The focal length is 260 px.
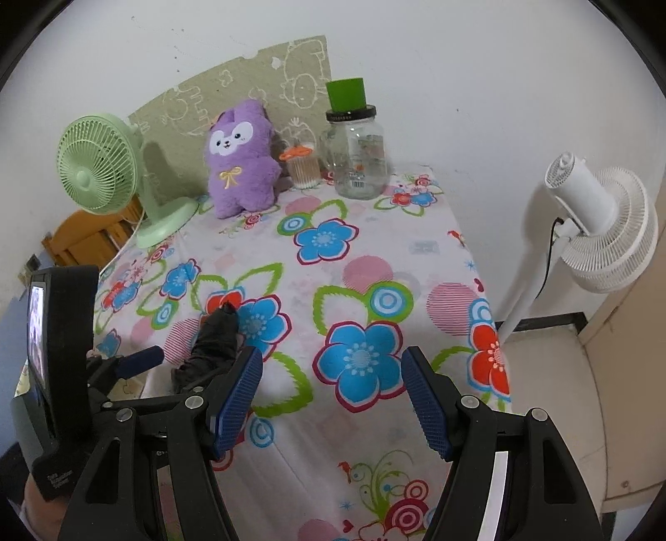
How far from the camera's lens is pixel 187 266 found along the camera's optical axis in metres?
0.35

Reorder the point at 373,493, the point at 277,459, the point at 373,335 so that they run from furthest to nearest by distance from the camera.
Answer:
the point at 373,335 > the point at 277,459 > the point at 373,493

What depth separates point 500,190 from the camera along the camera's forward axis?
0.46 meters

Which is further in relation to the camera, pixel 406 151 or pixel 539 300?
pixel 539 300

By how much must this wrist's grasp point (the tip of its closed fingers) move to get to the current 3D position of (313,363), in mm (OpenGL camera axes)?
(-16, -32, -86)

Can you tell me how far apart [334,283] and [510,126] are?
0.49m

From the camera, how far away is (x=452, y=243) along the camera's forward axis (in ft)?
0.93

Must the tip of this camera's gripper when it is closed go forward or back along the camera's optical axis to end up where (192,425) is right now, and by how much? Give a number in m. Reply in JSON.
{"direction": "back", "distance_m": 0.067}

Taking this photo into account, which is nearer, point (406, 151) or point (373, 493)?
point (373, 493)

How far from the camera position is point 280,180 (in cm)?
49.7

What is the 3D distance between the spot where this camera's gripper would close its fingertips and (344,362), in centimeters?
8.8

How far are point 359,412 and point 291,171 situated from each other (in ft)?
1.31

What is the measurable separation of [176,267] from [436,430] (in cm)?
41.0

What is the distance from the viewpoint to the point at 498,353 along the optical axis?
186 millimetres

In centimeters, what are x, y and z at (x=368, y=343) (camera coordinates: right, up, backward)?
(3.3, -5.1, -21.9)

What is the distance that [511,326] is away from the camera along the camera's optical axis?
584mm

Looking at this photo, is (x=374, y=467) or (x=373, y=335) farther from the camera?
(x=373, y=335)

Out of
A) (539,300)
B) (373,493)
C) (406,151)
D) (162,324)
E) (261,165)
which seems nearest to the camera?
(373,493)

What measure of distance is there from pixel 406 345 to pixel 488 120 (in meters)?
0.47

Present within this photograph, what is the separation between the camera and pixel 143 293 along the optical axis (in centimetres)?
33.4

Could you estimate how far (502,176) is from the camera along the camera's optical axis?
43.8cm

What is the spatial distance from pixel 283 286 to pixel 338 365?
11.7 centimetres

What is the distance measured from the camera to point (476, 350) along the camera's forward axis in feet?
0.63

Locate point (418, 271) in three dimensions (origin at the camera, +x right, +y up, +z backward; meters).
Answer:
(0.094, 0.014, -0.265)

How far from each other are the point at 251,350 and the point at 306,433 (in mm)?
107

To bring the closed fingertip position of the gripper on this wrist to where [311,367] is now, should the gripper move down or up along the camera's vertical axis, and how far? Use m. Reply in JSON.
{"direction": "down", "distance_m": 0.034}

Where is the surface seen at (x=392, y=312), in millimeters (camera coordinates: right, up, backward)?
(58, -26, -237)
